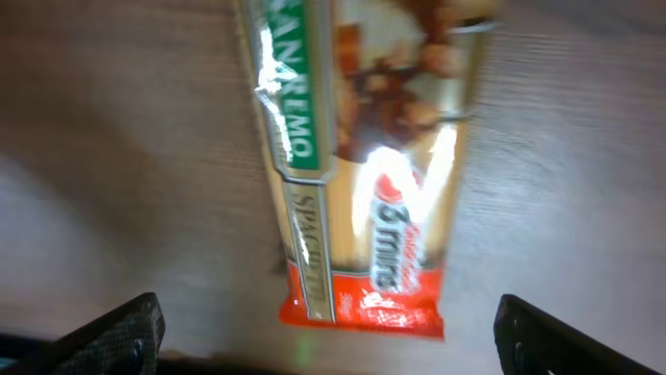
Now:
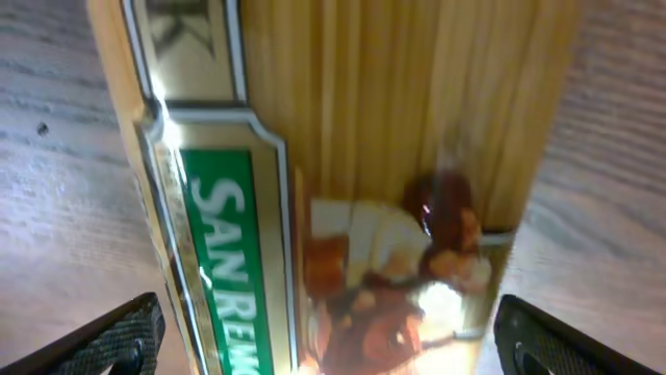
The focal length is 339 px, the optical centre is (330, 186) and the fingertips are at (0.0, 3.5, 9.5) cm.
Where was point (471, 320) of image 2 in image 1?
[456, 103]
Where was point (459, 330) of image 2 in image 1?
[449, 112]
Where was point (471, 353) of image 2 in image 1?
[462, 134]
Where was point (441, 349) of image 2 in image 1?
[434, 130]
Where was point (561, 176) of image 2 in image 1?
out of view
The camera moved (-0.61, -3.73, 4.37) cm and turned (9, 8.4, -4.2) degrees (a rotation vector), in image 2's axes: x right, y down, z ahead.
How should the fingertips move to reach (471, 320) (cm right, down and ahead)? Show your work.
Match in image 1: (456, 103)
Lens distortion: small
Without the rotation = (456, 103) rotated by (-9, -8.4, 4.2) degrees = (403, 167)
Shift in y = 167 − 320 = -153 px
Pixels from centre = 167 − 186 = -19 px
Depth = (focal length × move down − pixels from centre × move ahead) / shift = (339 × (-3.73) − (-19) × 4.37) / (-153) = (-1264.47 − (-83.03)) / (-153) = -1181.44 / (-153) = 7.7 cm
Right of the camera = (x − centre x) × depth / focal length = (471 − 330) × 7.7 / 339 = 3.2 cm
Down from the camera = (y − centre y) × depth / focal length = (320 − 186) × 7.7 / 339 = 3.0 cm
Offset = (right, down, depth) − fingertips = (3.2, 3.0, 7.7) − (0.0, 3.5, 9.5) = (3.2, -0.5, -1.8) cm
Between the fingers? maybe
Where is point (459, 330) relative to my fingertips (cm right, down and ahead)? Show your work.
Match in image 1: (449, 112)
Lens distortion: small
Without the rotation = (449, 112) rotated by (-9, -8.4, 4.2) degrees = (397, 175)
Shift in y = 175 − 330 = -155 px
Pixels from centre = 175 − 186 = -11 px
Depth = (focal length × move down − pixels from centre × move ahead) / shift = (339 × (-3.73) − (-11) × 4.37) / (-155) = (-1264.47 − (-48.07)) / (-155) = -1216.4 / (-155) = 7.8 cm
Right of the camera = (x − centre x) × depth / focal length = (459 − 330) × 7.8 / 339 = 3.0 cm
Down from the camera = (y − centre y) × depth / focal length = (330 − 186) × 7.8 / 339 = 3.3 cm
Offset = (right, down, depth) − fingertips = (3.0, 3.3, 7.8) − (0.0, 3.5, 9.5) = (3.0, -0.2, -1.7) cm
Between the fingers? maybe
